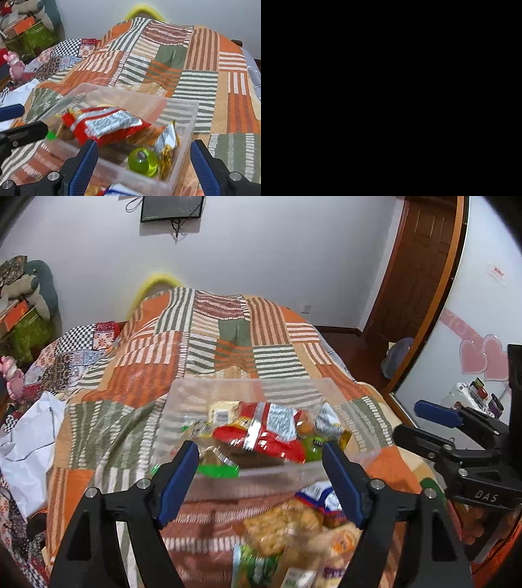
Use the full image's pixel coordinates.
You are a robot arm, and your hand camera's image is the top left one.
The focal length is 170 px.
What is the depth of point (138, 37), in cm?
61.8
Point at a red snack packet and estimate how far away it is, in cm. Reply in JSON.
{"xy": [104, 123], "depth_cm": 23.4}
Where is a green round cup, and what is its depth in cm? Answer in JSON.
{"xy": [143, 162], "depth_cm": 23.1}
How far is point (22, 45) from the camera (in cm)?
124.9
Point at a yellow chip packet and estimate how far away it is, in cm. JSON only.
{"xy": [166, 143], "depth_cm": 23.5}
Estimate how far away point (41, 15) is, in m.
1.296
